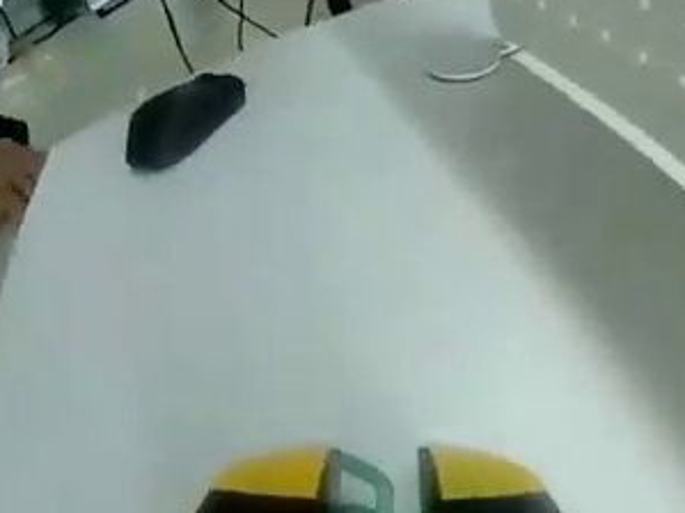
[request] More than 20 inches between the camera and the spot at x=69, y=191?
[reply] no
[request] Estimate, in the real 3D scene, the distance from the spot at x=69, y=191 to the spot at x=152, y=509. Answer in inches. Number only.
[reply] 10.7
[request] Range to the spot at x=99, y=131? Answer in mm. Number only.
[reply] 395
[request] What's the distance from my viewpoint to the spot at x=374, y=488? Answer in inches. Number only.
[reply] 5.4
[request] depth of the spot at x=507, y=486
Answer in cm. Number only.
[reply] 8.5
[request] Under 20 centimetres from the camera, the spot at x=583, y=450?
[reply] yes
